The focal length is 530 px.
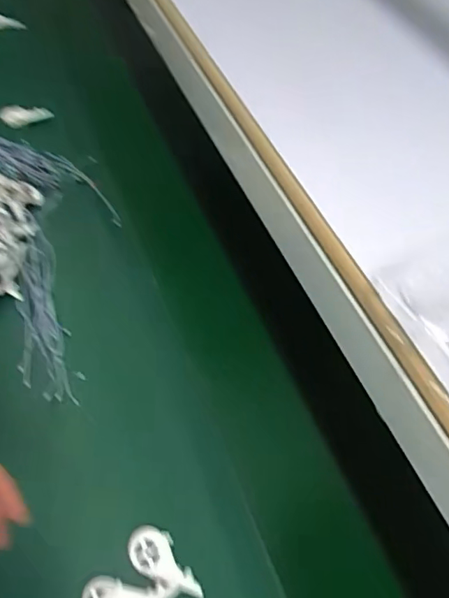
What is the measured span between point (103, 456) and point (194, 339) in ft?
0.78

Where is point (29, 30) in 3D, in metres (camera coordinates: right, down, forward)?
(-0.457, -0.628, 1.229)

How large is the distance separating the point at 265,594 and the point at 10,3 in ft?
4.58

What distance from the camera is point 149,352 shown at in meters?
0.90

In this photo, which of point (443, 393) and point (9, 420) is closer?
point (443, 393)

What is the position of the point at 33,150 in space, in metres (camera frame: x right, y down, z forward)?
(-0.359, -0.278, 0.981)

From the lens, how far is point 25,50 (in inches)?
48.10

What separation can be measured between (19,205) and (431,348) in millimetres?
775

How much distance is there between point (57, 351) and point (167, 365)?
0.652 feet

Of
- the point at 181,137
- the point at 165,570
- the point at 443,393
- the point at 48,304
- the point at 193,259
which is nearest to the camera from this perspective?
the point at 443,393

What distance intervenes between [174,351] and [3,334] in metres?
0.27

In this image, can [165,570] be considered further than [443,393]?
Yes

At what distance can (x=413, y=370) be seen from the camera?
0.28 meters

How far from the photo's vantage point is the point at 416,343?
0.28 m

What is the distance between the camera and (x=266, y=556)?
0.68 metres

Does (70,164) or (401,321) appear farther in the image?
(70,164)

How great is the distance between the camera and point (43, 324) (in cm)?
78.6

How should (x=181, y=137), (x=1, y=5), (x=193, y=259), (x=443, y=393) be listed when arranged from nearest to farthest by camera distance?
(x=443, y=393) → (x=193, y=259) → (x=181, y=137) → (x=1, y=5)

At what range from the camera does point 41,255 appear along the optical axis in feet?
2.79

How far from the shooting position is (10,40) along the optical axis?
1.23 m

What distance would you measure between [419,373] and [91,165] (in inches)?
33.94

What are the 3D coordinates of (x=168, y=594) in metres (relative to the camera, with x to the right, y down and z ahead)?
(-0.063, 0.332, 0.590)

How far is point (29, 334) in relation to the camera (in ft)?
2.51
